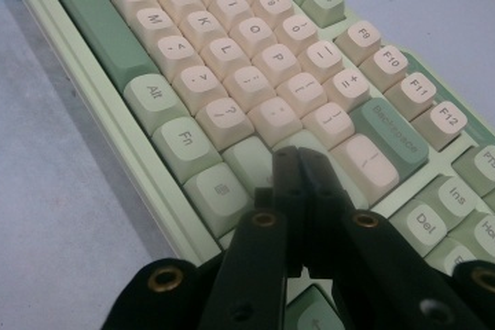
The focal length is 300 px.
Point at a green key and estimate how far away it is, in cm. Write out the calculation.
Position in the image: (380, 123)
Edges: (363, 105), (419, 166)
Apparent size = √((419 − 363)² + (166 − 105)²) = 83 px
Physical size ≈ 3.4 cm
Depth = focal length × physical size / apparent size = 300 × 3.4 / 83 = 12.3 cm
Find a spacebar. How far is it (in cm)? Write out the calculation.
Position in the image: (127, 63)
Edges: (91, 47), (126, 25)
Apparent size = √((126 − 91)² + (47 − 25)²) = 41 px
Physical size ≈ 1.7 cm
Depth = focal length × physical size / apparent size = 300 × 1.7 / 41 = 12.4 cm
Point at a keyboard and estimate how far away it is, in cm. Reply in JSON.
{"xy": [217, 81], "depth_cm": 12.3}
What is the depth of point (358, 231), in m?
0.068
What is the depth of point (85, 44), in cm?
12.4
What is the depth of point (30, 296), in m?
0.099
